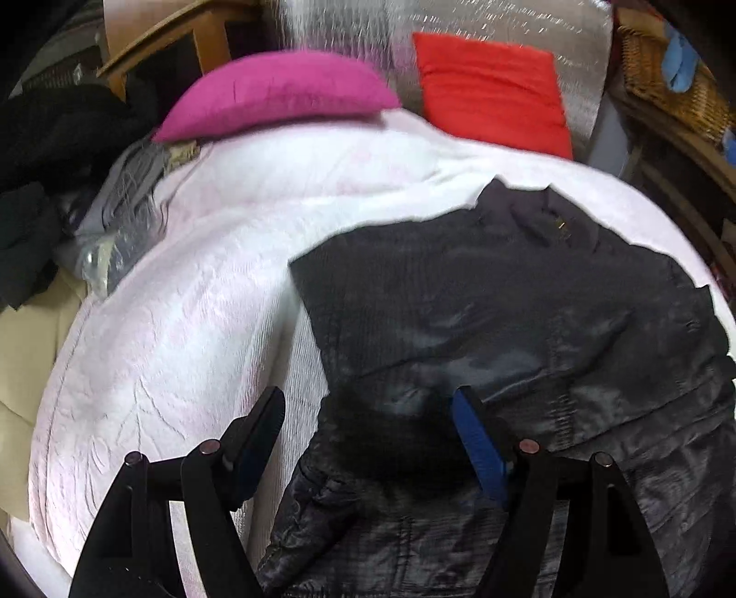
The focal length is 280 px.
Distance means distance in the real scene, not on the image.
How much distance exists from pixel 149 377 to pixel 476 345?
288 millimetres

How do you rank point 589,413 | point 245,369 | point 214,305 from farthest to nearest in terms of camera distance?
point 214,305 → point 245,369 → point 589,413

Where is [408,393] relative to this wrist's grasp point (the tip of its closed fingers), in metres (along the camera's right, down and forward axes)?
(0.022, 0.007, 0.014)

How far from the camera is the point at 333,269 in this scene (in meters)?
0.226

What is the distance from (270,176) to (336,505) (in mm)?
434

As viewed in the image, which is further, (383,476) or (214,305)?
(214,305)

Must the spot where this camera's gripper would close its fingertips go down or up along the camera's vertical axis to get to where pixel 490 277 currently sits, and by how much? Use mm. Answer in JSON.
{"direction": "up", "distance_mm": 63}

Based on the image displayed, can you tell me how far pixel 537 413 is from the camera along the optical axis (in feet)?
0.400

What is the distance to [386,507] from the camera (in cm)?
12.5

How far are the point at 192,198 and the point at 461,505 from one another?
54.5 cm

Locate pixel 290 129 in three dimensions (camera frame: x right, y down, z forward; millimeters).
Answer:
(-126, -304, 375)

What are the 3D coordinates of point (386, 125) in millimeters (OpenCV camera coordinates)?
(31, -310, 384)

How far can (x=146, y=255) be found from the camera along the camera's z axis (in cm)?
36.1

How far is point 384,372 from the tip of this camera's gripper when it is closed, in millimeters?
24

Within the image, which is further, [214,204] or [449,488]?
[214,204]

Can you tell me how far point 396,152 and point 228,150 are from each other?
11.15 inches

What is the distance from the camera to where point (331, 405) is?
152 mm

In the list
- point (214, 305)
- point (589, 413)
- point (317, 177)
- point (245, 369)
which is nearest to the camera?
point (589, 413)

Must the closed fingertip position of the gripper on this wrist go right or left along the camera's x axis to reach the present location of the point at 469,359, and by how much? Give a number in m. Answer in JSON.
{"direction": "right", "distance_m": 0.058}

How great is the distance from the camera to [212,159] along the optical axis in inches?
14.93

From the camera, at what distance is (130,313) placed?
276 millimetres

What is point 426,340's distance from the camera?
6.36 inches

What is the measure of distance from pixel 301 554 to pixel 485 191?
1.277 ft

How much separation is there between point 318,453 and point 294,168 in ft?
1.296

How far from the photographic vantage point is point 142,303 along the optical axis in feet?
0.928

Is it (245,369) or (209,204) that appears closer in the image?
(245,369)

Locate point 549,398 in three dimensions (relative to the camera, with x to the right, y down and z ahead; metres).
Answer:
(0.098, 0.044, 0.124)
